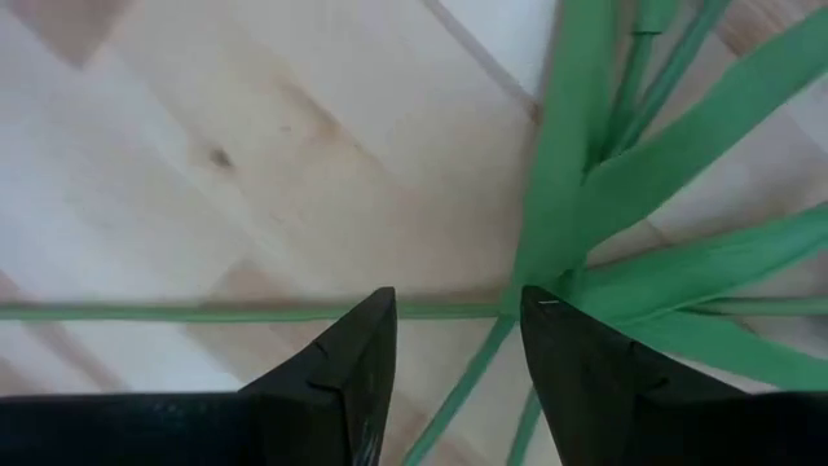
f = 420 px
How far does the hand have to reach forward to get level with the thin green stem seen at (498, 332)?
Approx. 18 millimetres.

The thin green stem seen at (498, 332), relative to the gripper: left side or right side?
Right.

